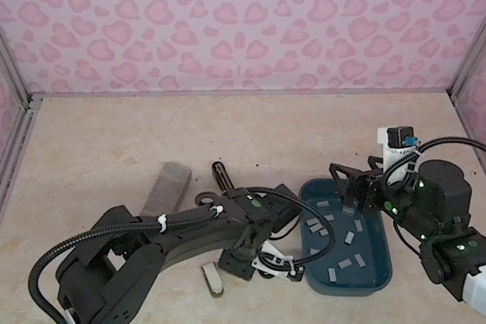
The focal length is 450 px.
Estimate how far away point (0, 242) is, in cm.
96.0
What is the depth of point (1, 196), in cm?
105.5
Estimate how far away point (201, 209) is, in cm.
60.9
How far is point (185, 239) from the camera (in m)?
0.550
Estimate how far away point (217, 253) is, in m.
0.928
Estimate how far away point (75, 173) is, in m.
1.075
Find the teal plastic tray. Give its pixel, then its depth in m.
(356, 261), 0.922 m
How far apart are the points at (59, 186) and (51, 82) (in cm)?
33.6
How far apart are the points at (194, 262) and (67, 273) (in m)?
0.444
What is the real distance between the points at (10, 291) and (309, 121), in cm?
78.3
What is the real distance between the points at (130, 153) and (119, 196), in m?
0.130
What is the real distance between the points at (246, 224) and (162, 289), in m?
0.350
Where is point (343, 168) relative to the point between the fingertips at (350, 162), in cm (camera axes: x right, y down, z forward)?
-3.0, 0.6, -6.0
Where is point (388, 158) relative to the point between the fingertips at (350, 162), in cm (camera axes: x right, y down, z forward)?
3.0, -1.2, -10.2
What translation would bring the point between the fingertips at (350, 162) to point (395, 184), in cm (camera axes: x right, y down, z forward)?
3.9, 2.8, -10.5
